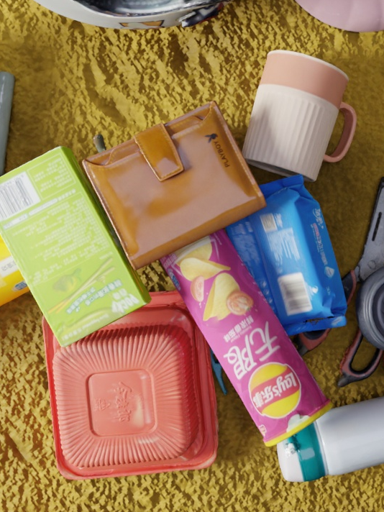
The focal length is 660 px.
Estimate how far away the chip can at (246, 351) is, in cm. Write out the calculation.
Opposite edges: (193, 244), (300, 431)
True size parallel to the image plane: about 20.1 cm
Size in pixels = sqrt((300 - 193)^2 + (431 - 244)^2) = 215 px
Distance = focal length * true size / size in pixels = 660 * 20.1 / 215 = 61.7 cm
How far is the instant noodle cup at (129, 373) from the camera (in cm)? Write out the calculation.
Opposite edges: (154, 291), (153, 473)
True size parallel to the image plane: about 17.5 cm
Size in pixels = sqrt((154 - 153)^2 + (473 - 291)^2) = 182 px
Distance = focal length * true size / size in pixels = 660 * 17.5 / 182 = 63.5 cm
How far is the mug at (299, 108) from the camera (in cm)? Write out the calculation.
Opposite edges: (316, 57), (286, 176)
True size parallel to the image plane: about 12.1 cm
Size in pixels = sqrt((316 - 286)^2 + (176 - 57)^2) = 123 px
Distance = focal length * true size / size in pixels = 660 * 12.1 / 123 = 64.9 cm
